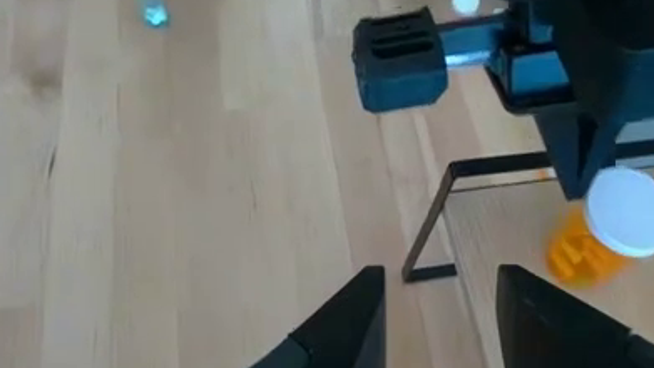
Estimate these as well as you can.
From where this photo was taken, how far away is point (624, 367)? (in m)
Around 0.060 m.

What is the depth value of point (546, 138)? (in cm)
I'd say 22.9 cm.

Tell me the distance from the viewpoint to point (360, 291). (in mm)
Point (360, 291) sits about 88 mm away.

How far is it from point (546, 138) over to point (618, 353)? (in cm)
The distance is about 18.1 cm.

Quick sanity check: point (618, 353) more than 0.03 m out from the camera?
Yes.

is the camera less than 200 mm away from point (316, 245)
No.

